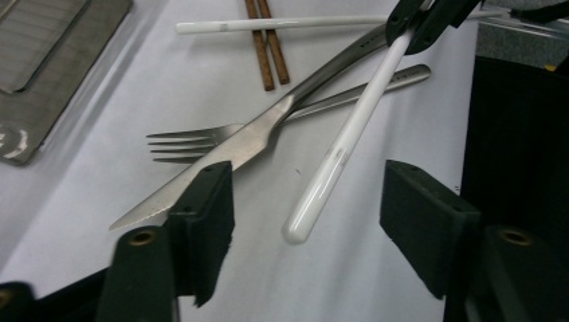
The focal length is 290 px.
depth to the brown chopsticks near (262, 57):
20.2 cm
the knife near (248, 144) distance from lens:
17.6 cm
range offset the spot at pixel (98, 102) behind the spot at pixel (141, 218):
4.6 cm
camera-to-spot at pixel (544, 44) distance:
97.2 cm
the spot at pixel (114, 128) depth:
19.2 cm
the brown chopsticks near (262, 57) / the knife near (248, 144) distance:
6.8 cm
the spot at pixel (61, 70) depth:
18.4 cm
